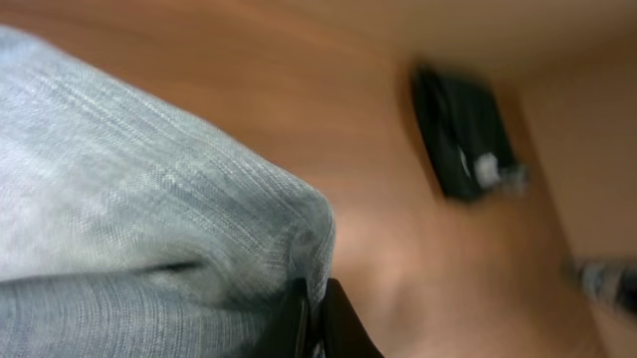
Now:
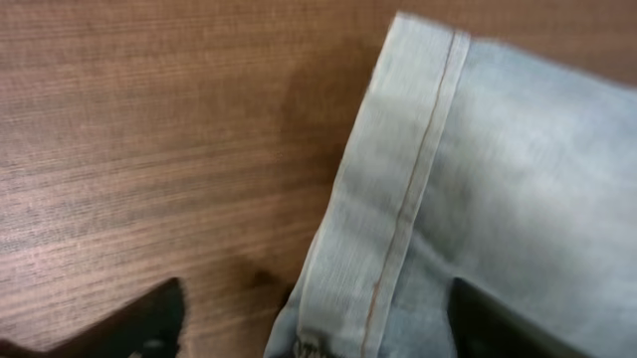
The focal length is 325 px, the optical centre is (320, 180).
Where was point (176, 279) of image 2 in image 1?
on the gripper
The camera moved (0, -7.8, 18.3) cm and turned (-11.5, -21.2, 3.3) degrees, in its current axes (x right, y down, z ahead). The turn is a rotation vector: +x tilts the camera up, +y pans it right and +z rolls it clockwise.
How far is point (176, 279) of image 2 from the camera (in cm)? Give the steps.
Same point in image 1: it moves with the camera, so can't triangulate
Estimated depth ≈ 9.1 cm
